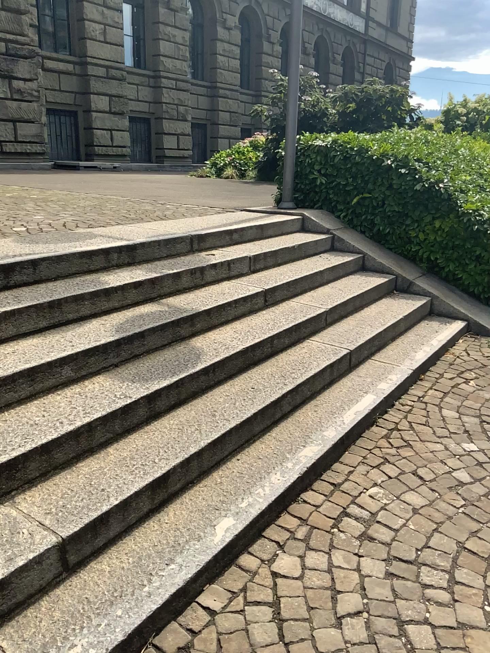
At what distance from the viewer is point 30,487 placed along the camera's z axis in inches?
76.0

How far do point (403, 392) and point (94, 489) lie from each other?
2.05 metres

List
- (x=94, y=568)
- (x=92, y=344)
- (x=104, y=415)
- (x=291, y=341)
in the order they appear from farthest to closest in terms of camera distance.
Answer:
1. (x=291, y=341)
2. (x=92, y=344)
3. (x=104, y=415)
4. (x=94, y=568)

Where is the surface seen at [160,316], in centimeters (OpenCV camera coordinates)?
(-45, -2, 295)

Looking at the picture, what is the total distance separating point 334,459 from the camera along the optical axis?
2.58 meters

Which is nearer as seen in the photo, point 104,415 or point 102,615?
point 102,615

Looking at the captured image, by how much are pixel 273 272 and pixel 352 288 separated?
0.64m

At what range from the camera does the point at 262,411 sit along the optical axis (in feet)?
8.46

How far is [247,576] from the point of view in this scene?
73.9 inches

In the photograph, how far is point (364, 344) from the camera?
3.47m

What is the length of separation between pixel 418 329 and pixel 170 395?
2322mm

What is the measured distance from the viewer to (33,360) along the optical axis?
2.31 meters

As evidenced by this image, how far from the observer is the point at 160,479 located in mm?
2010

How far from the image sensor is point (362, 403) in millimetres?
3014

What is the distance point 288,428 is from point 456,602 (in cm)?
107

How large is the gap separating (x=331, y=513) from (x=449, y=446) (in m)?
0.91

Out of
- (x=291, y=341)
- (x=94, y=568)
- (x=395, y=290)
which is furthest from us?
(x=395, y=290)

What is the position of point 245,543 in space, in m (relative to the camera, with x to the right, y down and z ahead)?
(0.00, 0.81, 1.97)

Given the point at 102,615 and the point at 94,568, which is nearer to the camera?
the point at 102,615

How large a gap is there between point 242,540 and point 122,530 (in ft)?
1.40

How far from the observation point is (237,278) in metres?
3.74

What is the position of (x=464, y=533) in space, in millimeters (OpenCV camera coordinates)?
(886, 859, 2180)
